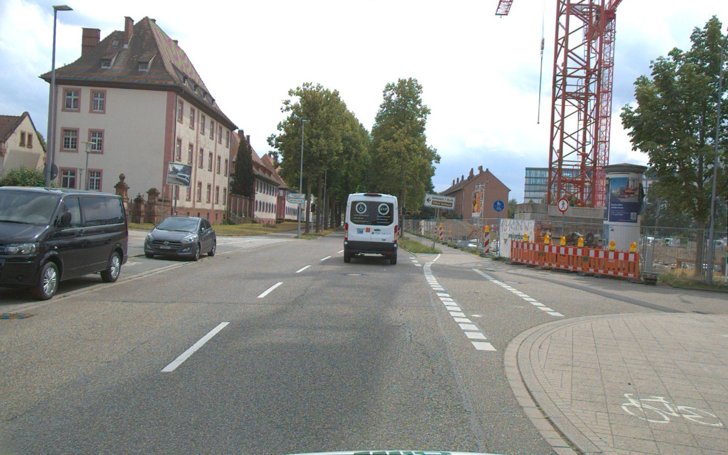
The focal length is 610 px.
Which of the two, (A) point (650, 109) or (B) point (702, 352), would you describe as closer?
(B) point (702, 352)

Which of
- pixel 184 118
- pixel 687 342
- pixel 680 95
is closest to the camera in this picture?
pixel 687 342

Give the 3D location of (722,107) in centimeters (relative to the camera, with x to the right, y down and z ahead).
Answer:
(1331, -419, 2311)

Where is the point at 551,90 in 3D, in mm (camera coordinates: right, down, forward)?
(10353, -7260, 34857)

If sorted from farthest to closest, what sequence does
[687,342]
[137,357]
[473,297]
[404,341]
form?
[473,297] → [687,342] → [404,341] → [137,357]

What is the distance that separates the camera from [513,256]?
2777 centimetres

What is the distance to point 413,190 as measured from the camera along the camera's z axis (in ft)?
226

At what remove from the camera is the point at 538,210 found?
1271 inches

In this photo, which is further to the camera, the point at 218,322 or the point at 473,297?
the point at 473,297

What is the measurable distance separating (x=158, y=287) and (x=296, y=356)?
755 centimetres

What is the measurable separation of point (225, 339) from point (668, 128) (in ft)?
68.2

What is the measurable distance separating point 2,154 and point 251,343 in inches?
2172

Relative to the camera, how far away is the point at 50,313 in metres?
9.55

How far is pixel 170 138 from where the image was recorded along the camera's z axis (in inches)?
2098

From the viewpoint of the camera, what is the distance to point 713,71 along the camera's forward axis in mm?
23077

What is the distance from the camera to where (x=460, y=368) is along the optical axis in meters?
6.53

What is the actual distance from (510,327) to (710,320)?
5.30m

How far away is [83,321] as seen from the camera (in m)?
8.94

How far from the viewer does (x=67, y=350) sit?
6.98 meters

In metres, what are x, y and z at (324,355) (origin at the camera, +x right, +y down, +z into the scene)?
(-0.52, 1.45, 7.03)

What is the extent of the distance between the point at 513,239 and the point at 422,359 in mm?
21645

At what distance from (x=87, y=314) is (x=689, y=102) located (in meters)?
21.5

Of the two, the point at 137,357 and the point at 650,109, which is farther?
the point at 650,109
